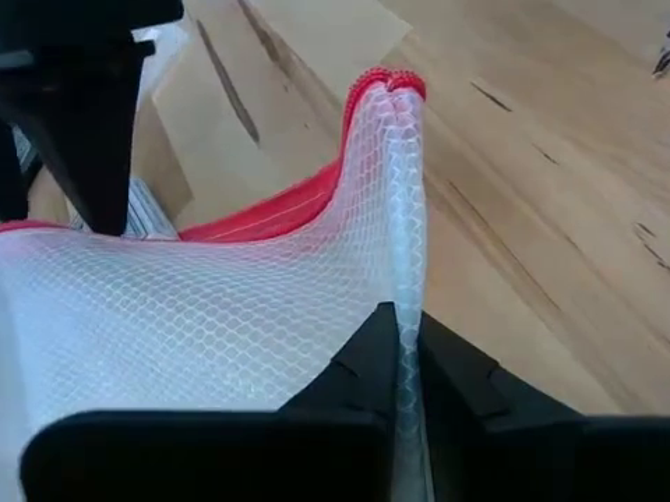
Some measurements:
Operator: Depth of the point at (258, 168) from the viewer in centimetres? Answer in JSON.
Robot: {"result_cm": 22}
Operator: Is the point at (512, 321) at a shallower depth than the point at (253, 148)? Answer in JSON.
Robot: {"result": true}
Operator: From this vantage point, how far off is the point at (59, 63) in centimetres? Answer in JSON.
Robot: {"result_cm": 15}
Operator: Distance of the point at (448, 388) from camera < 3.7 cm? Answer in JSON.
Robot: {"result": false}
